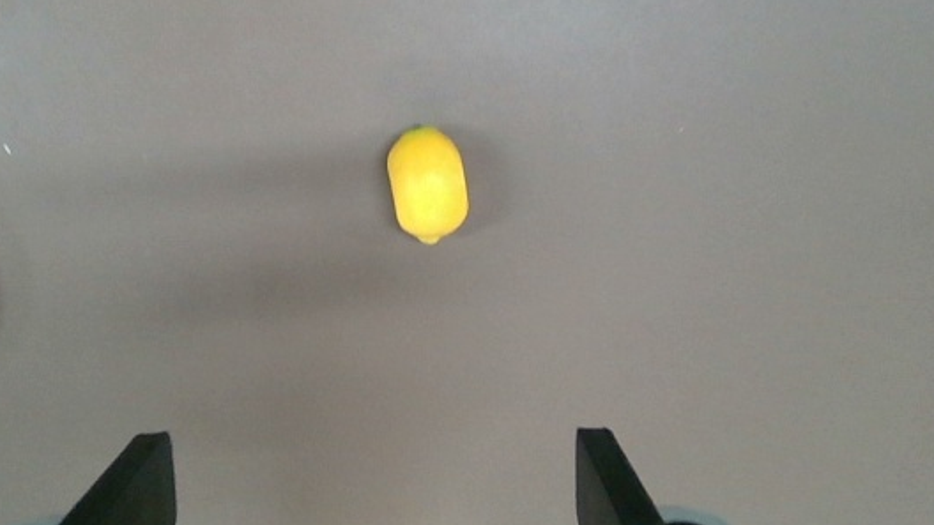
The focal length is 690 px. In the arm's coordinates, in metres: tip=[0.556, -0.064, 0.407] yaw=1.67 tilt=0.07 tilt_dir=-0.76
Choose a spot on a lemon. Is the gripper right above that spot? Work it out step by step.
Lemon: at (425, 163)
Where the gripper would land: (426, 201)
Error right in the image ≈ -0.001 m
Error up in the image ≈ 0.026 m
Image right, in the arm's axes = (cos(yaw), sin(yaw)) = (cos(1.67), sin(1.67)) = (-0.099, 0.995)
Image up, in the arm's axes = (-sin(yaw), cos(yaw)) = (-0.995, -0.099)
Move = error right × image right + error up × image up = -0.001 × (-0.099, 0.995) + 0.026 × (-0.995, -0.099) = (-0.026, -0.004) m
New position = tip + move = (0.556, -0.064) + (-0.026, -0.004) = (0.530, -0.068) m
Distance to move = √((-0.026)² + (-0.004)²) = 0.026 m
Lined up (within 0.02 m)? 0.026 ≥ 0.02, so no
